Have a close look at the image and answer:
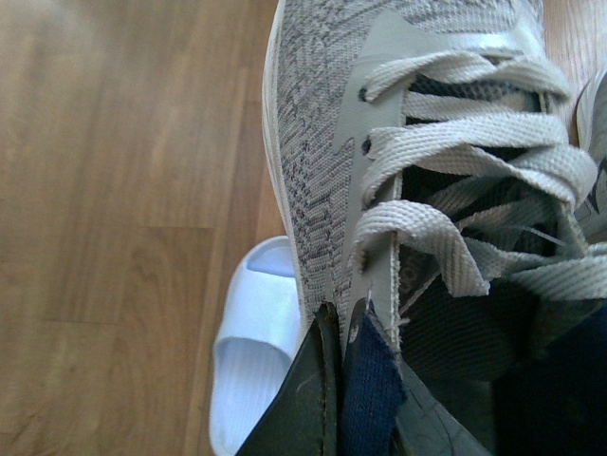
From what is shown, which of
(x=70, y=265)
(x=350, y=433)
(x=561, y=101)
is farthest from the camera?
(x=70, y=265)

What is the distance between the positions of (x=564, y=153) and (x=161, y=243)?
0.456 m

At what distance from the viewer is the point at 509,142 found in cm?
8.4

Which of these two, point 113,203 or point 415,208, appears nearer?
point 415,208

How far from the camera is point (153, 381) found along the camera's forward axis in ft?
1.435

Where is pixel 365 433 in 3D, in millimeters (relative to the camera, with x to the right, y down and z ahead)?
(11, 34, 64)

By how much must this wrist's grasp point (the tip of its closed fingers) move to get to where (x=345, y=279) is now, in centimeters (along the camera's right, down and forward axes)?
(0.1, -1.1, -1.5)

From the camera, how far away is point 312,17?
0.117 m

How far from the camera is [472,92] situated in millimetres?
94

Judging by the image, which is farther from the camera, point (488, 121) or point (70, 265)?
point (70, 265)

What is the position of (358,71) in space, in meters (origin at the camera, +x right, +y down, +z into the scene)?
(0.015, -0.043, 0.101)

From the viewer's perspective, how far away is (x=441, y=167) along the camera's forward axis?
0.087 meters

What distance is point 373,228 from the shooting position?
74 millimetres

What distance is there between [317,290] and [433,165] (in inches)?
1.80

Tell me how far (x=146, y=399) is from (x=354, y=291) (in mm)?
439

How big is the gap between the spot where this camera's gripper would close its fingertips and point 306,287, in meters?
0.015

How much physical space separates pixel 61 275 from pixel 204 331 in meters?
0.222

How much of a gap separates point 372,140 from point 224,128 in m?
0.433

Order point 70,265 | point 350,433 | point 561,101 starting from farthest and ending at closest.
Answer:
point 70,265 → point 561,101 → point 350,433

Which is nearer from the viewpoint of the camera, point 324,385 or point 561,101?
point 324,385

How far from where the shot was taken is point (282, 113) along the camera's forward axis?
0.400 ft

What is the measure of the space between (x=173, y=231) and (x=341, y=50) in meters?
0.408

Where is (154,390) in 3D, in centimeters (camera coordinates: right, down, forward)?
(-17.2, 18.2, 43.4)

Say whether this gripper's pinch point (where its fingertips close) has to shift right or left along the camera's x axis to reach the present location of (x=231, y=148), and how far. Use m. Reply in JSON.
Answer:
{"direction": "left", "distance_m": 0.100}

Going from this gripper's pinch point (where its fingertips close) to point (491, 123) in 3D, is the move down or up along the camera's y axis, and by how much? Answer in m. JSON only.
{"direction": "up", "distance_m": 0.045}

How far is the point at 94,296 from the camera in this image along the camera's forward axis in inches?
18.94

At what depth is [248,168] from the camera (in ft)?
1.542
